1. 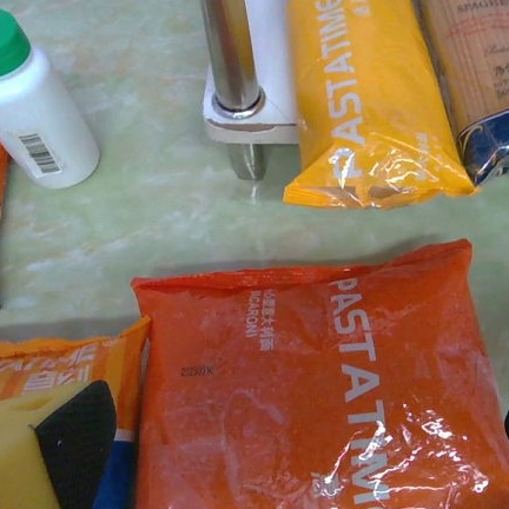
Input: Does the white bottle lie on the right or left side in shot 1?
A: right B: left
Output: B: left
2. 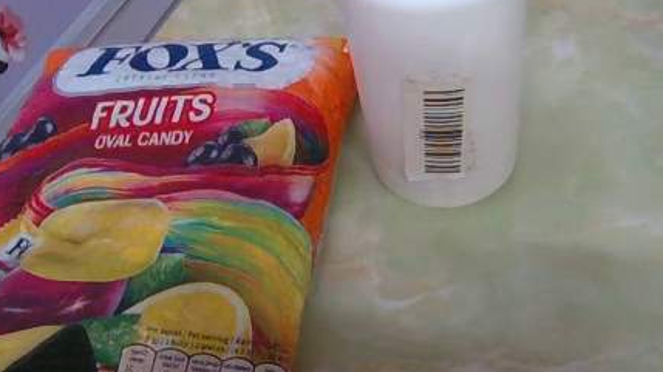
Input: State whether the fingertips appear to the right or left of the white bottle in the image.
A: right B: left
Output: B: left
